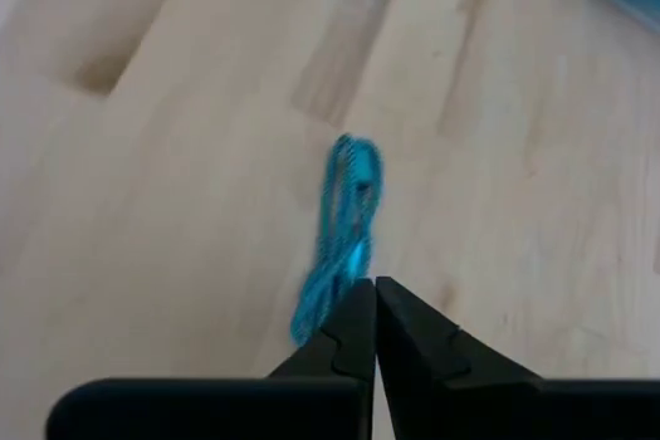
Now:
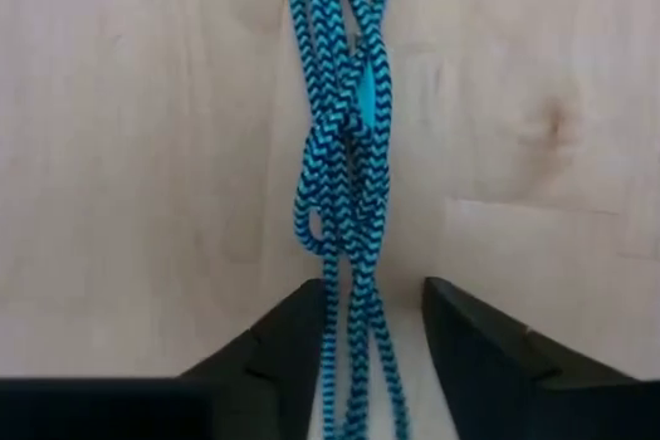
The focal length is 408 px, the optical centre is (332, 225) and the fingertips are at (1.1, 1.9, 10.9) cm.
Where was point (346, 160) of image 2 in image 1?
[332, 292]
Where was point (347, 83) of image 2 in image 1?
[346, 250]
